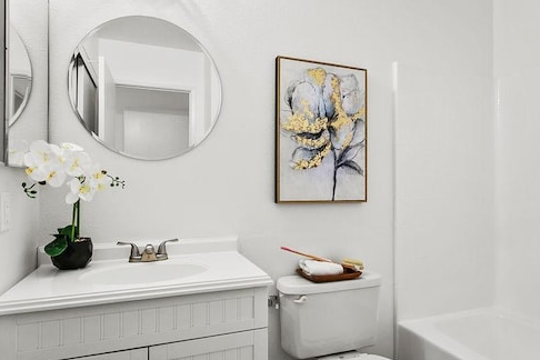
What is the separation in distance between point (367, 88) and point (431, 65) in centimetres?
50

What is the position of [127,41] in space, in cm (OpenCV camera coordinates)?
(-60, -58, 163)

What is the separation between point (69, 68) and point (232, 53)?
683 mm

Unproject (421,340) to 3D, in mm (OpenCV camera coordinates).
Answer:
(777, 823, 1822)

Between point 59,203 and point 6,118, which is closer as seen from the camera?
point 6,118

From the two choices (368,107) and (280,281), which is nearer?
(280,281)

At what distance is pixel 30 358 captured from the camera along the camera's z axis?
3.42 ft

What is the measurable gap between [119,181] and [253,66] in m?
0.81

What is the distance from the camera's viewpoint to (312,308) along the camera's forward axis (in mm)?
1624

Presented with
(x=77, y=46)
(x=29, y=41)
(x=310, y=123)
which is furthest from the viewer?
(x=310, y=123)

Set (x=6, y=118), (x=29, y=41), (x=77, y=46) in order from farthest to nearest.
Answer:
(x=77, y=46) → (x=29, y=41) → (x=6, y=118)

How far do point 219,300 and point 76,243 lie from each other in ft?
1.92

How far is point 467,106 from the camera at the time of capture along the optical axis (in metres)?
2.21

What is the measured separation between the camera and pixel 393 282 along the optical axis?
6.67ft

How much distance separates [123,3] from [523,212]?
2337 millimetres

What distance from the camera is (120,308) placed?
1124 mm

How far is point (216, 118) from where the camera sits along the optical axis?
173cm

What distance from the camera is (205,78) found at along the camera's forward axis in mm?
1734

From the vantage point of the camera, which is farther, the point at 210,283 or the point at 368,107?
the point at 368,107

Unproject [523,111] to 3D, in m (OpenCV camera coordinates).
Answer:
(1.48, -0.40, 2.11)

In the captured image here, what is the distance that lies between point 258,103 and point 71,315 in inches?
46.1

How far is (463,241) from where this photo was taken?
2.18 meters

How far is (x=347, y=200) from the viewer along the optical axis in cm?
193
